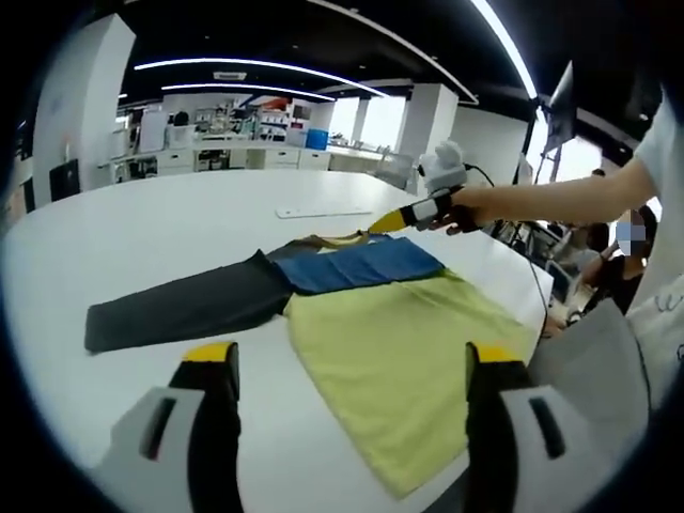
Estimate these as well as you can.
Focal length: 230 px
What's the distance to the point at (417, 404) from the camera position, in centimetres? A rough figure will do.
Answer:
~18 cm
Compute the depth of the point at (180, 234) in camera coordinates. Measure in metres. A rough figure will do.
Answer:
~0.37 m
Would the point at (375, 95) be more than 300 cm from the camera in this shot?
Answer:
yes
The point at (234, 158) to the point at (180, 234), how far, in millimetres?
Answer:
~4869 mm
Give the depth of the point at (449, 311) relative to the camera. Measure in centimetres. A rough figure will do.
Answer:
~33 cm
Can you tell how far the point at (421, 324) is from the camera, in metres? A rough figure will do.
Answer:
~0.30 m
